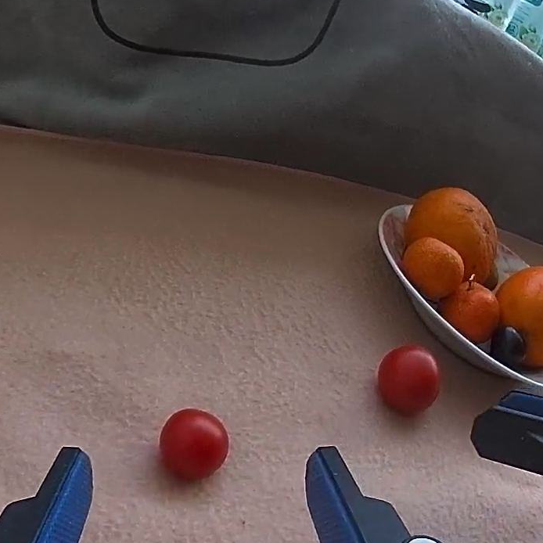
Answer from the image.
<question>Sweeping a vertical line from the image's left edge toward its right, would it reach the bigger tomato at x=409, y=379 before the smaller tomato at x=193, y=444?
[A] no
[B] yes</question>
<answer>[A] no</answer>
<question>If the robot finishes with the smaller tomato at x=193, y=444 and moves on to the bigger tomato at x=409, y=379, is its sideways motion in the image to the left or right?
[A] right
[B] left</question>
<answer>[A] right</answer>
